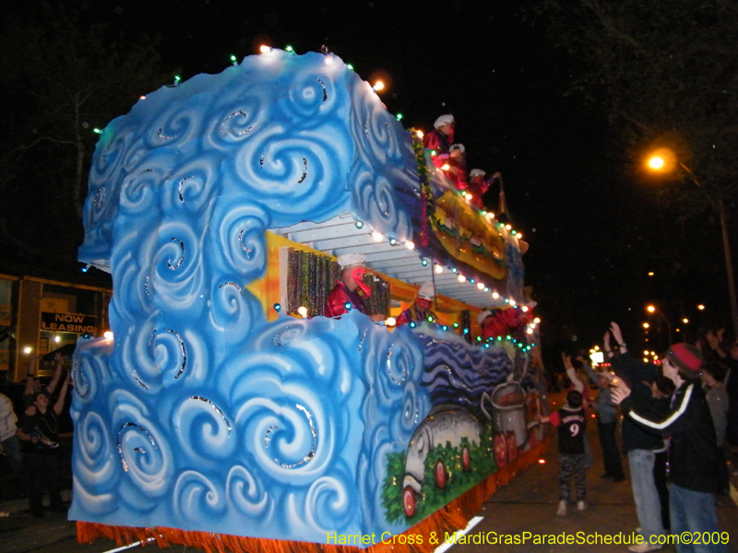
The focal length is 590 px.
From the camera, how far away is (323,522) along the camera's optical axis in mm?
4668

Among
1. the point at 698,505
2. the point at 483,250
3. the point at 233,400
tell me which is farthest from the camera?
the point at 483,250

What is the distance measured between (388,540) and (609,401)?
576 cm

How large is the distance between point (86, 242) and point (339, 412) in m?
3.63

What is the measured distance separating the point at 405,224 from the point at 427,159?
163cm

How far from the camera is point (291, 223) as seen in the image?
5.23 m

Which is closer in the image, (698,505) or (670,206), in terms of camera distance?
(698,505)

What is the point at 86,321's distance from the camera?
17625 mm

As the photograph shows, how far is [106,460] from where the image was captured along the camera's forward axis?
566 cm

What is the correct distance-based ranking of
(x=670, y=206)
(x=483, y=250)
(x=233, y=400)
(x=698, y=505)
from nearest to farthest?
(x=698, y=505), (x=233, y=400), (x=483, y=250), (x=670, y=206)

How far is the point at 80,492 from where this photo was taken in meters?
5.79

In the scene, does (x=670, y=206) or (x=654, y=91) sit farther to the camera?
(x=670, y=206)

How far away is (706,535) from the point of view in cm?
421

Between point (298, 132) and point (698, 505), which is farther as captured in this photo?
point (298, 132)

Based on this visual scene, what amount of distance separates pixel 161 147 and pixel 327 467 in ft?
11.8

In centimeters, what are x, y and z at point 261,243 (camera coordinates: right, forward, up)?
(-100, 545, 30)

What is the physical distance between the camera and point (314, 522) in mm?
4691

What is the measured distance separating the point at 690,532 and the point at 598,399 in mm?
5564

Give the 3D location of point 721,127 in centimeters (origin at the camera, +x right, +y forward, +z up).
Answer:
(582, 966, 246)

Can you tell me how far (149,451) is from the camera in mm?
5422

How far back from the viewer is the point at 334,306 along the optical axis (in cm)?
566

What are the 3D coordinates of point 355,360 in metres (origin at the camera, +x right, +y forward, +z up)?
(-0.11, 4.75, -0.68)

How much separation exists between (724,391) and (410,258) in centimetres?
448
